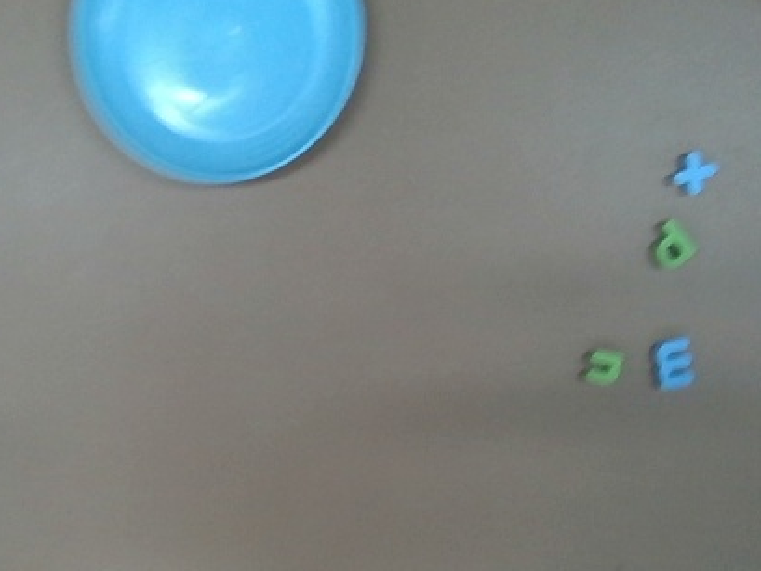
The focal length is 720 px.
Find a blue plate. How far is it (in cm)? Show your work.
Location: (218, 38)
Edge pixels: (69, 42), (365, 42)
Apparent span = 365 − 69 = 296 px
True span ≈ 20.5 cm
Distance = focal length × true span / apparent span = 720 × 20.5 / 296 = 49.9 cm
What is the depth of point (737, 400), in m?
0.560
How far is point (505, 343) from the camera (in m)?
0.556
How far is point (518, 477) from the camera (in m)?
0.577
